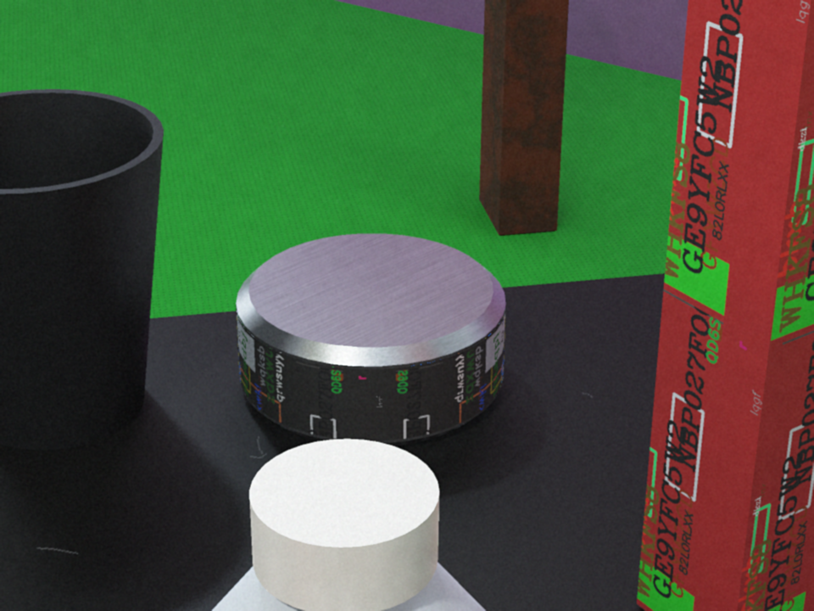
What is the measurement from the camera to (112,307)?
50.5cm

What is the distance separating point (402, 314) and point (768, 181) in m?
0.17

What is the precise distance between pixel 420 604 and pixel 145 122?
0.914ft

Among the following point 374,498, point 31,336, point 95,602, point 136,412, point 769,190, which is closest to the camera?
point 374,498

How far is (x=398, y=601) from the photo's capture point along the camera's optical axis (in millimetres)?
268

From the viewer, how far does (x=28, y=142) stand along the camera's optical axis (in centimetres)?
54.0

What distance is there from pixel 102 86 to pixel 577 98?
0.94 metres

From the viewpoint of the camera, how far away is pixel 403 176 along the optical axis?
302.6 cm

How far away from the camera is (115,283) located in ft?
1.64

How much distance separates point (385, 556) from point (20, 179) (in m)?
0.32

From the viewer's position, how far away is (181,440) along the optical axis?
528mm

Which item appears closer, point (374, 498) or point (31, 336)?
point (374, 498)

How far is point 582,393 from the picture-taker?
554 millimetres

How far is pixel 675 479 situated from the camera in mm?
429

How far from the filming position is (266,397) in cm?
52.9

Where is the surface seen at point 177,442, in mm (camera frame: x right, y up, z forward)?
(-70, -42, 527)

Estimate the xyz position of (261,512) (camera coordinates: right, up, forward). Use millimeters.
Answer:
(-23, -32, 268)

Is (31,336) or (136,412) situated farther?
(136,412)

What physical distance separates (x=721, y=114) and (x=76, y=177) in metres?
0.24

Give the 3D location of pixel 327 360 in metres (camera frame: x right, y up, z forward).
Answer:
(-0.023, -0.016, 0.509)

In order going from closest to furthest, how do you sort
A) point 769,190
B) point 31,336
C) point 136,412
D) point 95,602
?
point 769,190 → point 95,602 → point 31,336 → point 136,412

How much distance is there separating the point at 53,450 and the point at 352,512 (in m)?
0.27
